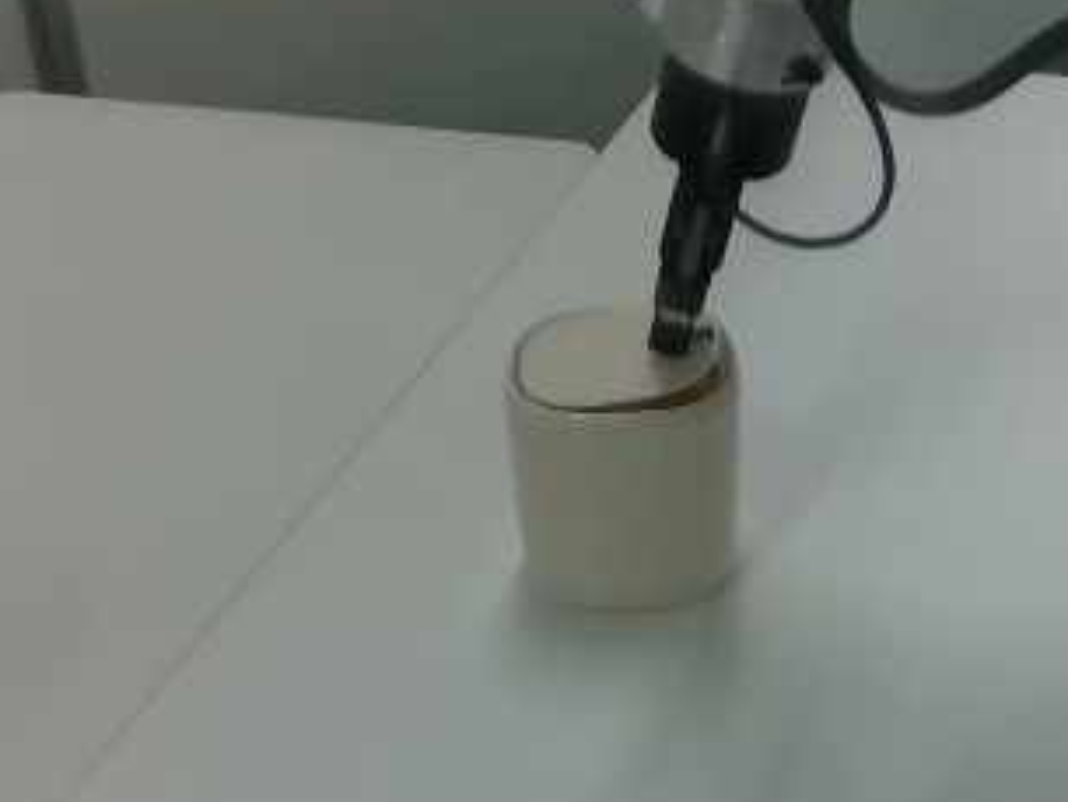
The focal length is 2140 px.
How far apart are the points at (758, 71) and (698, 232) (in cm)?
9.3
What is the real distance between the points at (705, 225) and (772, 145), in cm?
5.2
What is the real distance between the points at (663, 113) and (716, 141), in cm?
3.3
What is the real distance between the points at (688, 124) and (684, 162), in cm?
2.1
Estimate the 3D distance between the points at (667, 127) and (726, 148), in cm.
3.4
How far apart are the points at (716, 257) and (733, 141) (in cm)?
8.2
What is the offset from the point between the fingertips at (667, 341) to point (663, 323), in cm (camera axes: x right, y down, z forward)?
-0.3, -0.6, -2.4
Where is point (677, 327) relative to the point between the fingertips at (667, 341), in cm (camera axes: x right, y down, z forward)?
0.4, -0.4, -2.4
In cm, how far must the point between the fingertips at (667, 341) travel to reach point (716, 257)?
7.4
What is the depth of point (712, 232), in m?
1.079
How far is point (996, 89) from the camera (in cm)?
90.0
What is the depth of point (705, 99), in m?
1.033
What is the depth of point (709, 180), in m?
1.060
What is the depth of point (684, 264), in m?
1.070
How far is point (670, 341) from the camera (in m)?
1.159
